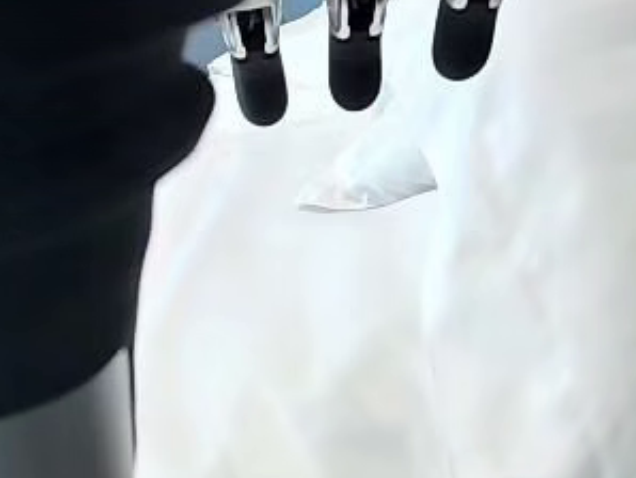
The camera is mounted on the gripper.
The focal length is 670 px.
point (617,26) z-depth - 0.281m.
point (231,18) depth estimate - 0.168m.
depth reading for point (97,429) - 0.076m.
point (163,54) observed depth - 0.062m.
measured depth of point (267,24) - 0.170m.
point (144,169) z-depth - 0.064m.
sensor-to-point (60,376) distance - 0.069m.
